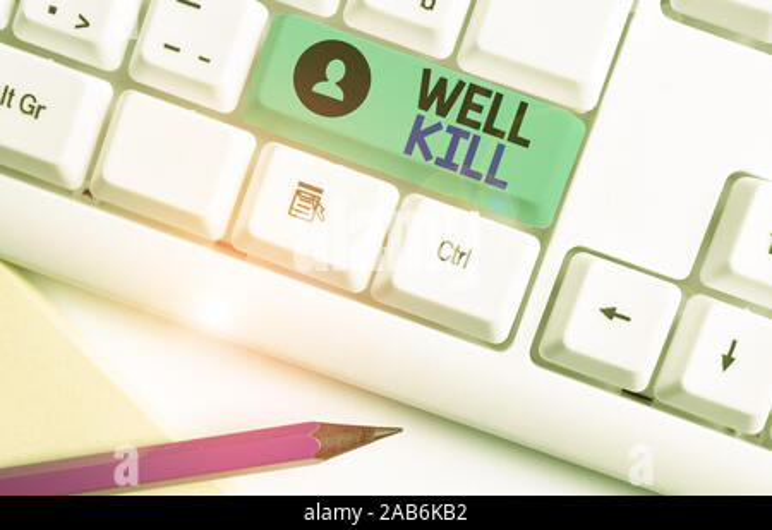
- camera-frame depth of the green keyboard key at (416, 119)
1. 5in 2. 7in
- 2
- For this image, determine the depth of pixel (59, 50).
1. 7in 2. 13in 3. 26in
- 1
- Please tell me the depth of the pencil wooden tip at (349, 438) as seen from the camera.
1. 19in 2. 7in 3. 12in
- 2
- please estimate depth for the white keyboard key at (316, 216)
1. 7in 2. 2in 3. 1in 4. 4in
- 1
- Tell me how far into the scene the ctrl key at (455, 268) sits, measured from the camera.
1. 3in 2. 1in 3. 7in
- 3
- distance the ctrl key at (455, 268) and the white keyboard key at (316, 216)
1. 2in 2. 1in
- 2
